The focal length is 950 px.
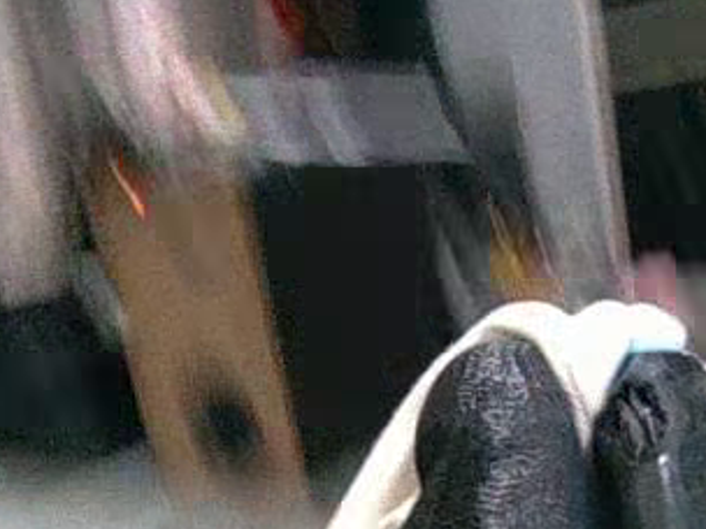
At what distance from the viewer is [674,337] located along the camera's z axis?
0.089m

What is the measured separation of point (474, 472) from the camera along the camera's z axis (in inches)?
2.61

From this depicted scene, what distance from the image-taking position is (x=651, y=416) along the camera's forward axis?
0.075 metres

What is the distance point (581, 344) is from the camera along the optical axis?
85mm

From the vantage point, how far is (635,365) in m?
0.082

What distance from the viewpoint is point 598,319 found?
8.9cm

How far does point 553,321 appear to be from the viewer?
8.9cm

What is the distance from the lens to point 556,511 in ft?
0.211

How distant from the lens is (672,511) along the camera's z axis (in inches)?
2.54
